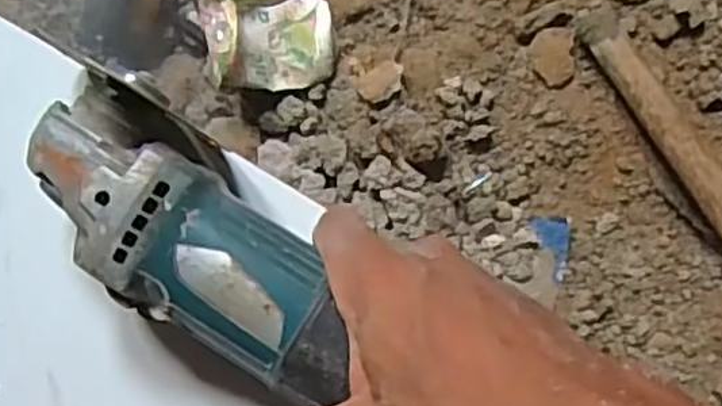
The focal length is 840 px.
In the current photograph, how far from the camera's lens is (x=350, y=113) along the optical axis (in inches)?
22.57

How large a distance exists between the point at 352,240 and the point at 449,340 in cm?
6.4

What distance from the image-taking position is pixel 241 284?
0.34 metres

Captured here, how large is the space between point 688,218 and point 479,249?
13.8cm

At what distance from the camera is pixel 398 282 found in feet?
1.04

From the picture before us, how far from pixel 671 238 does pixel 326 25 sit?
0.27 m

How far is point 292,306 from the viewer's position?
33.7cm

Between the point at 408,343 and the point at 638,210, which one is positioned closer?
the point at 408,343

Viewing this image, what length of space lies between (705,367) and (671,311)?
41 millimetres

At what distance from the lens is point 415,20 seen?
0.58 meters

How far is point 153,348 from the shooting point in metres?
0.41

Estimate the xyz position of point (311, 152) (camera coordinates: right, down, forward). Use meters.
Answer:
(-0.034, -0.035, 0.573)

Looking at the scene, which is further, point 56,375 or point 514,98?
point 514,98

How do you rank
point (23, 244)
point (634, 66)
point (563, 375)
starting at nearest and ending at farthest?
point (563, 375) < point (23, 244) < point (634, 66)

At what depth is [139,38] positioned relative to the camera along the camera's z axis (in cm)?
56.5

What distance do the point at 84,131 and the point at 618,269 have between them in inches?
14.72

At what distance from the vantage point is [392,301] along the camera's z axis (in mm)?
310

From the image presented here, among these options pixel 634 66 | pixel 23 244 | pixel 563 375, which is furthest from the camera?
pixel 634 66

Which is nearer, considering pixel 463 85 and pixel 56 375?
pixel 56 375

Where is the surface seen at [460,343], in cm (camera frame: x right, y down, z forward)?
(3.5, 4.9, 29.6)

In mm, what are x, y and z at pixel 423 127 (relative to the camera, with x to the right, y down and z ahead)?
(41, -50, 557)

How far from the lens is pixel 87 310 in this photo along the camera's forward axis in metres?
0.41

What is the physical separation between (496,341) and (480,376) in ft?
0.05
